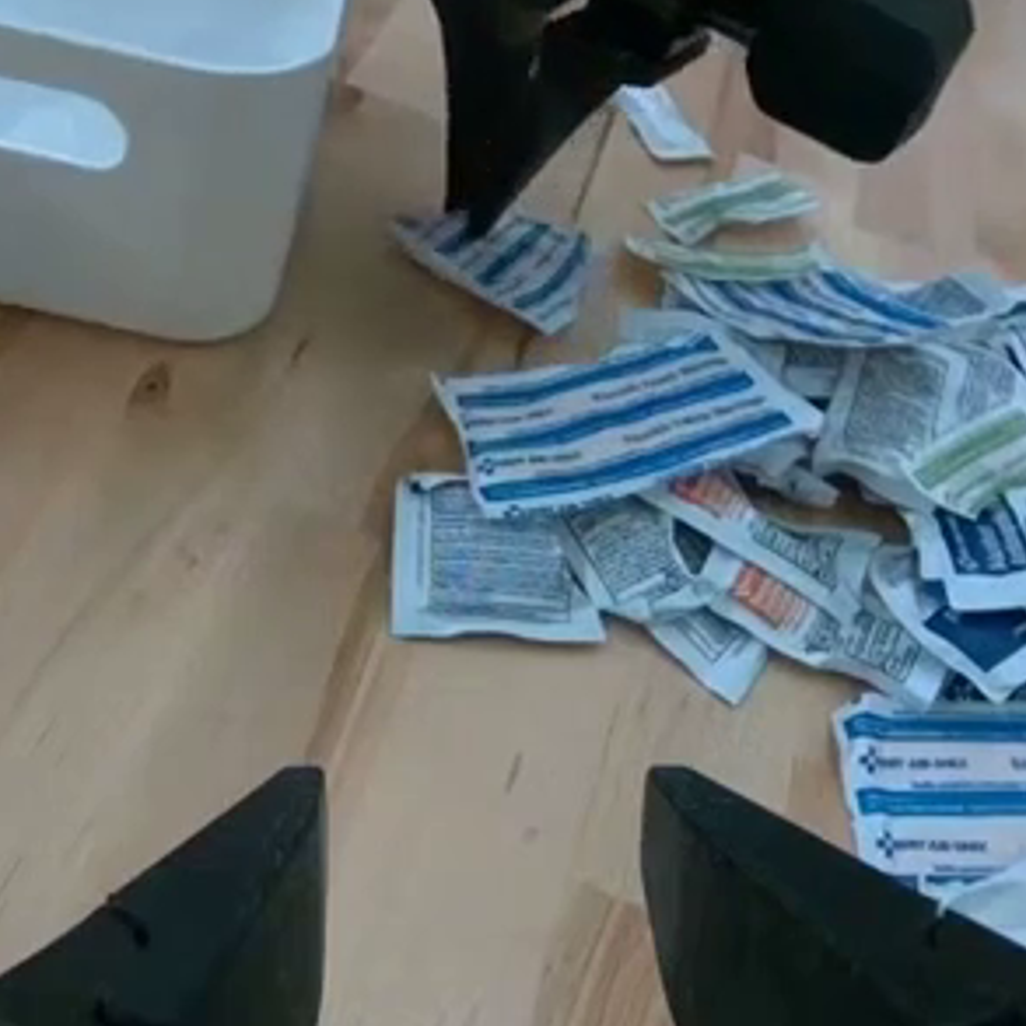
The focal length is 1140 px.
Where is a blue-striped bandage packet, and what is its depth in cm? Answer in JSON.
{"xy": [579, 432], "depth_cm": 27.7}
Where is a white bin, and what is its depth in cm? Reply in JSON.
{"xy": [120, 117], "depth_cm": 22.1}
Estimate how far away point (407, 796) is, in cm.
22.2
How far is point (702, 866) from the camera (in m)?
0.089
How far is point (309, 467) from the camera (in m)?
0.267
